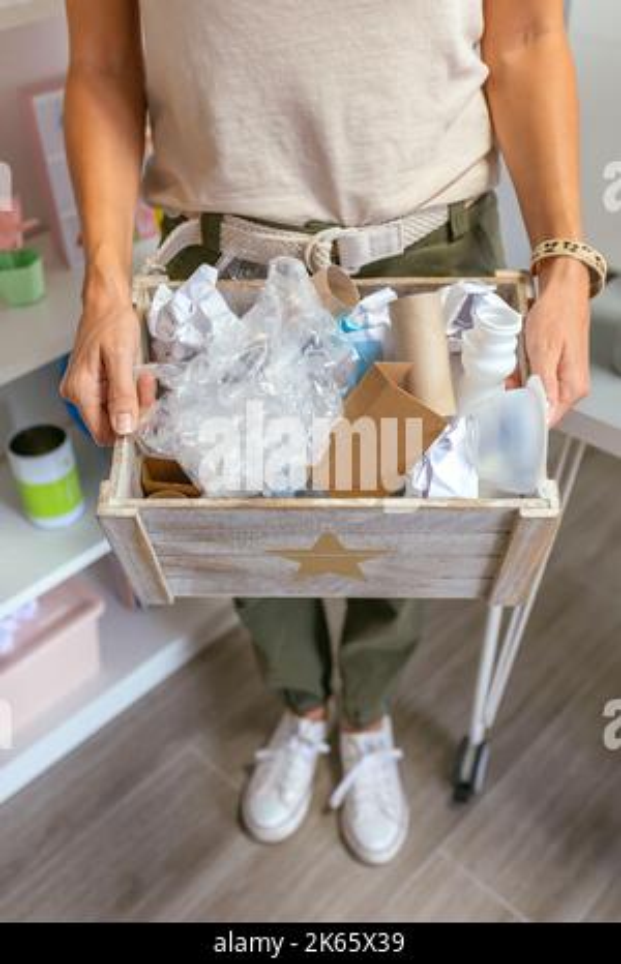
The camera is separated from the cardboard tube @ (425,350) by 1.22 m.
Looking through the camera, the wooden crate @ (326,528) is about 1.18 m away.
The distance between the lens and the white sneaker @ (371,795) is 1.93 m.
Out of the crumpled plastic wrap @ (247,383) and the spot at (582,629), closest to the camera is the crumpled plastic wrap @ (247,383).
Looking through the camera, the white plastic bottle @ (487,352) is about 1.19 m away.
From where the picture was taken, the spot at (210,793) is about 2.01 m away.
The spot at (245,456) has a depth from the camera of 1.18 m.
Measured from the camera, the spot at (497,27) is 1.36 m away.
